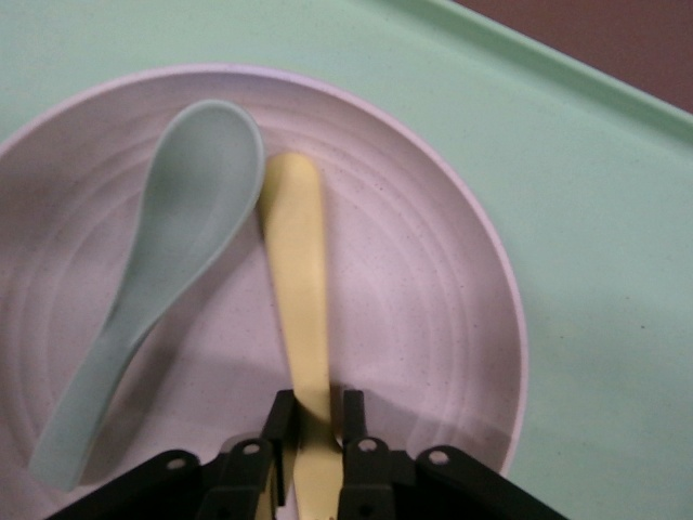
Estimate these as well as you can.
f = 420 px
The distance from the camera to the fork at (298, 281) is 150 millimetres.
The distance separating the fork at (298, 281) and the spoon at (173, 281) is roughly 42 millimetres.
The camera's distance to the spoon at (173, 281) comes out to 138 millimetres.
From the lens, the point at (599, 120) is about 164 millimetres away.
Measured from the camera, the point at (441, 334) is 163 millimetres away.
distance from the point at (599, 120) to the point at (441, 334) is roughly 105 millimetres
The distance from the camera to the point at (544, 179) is 164 millimetres.
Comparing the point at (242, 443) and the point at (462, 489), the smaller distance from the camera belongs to the point at (462, 489).
